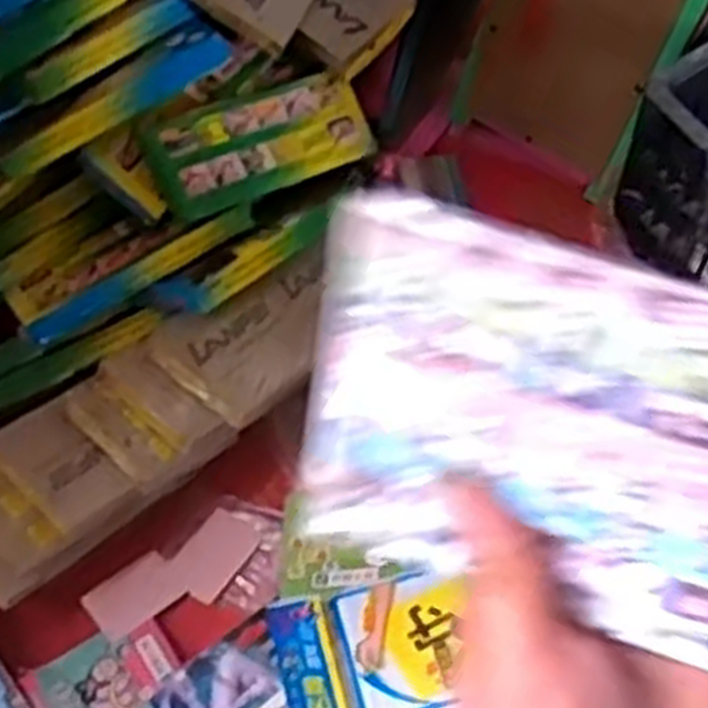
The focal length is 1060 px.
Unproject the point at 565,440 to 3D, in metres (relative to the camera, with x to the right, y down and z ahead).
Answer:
(0.053, 0.022, 0.263)

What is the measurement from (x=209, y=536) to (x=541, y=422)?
0.58 metres

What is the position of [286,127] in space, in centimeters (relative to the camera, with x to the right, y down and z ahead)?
(-5.0, -17.2, 84.2)

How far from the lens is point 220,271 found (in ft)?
2.57

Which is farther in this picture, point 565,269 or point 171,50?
point 171,50

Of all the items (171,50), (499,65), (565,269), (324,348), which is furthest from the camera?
(499,65)

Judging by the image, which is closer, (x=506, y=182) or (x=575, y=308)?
(x=575, y=308)

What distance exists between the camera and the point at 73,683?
0.75 metres

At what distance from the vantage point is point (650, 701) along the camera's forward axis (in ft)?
0.88

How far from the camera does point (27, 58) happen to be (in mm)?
747

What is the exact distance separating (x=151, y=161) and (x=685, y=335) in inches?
23.77

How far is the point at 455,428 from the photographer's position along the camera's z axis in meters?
0.28

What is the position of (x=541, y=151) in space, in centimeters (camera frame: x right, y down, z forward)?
(15.9, -16.9, 90.2)

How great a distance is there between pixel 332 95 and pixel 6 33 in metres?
0.24

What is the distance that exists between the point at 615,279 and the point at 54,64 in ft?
2.00

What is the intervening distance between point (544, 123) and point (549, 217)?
0.08 metres

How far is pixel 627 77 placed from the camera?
82.9 centimetres

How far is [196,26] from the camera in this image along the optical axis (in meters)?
0.81

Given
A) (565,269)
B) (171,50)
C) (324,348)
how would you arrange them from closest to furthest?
(565,269)
(324,348)
(171,50)

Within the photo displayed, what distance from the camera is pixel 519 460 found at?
0.27m

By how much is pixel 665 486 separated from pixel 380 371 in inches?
3.14

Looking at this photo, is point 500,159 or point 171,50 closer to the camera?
point 171,50

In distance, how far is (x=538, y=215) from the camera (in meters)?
0.89
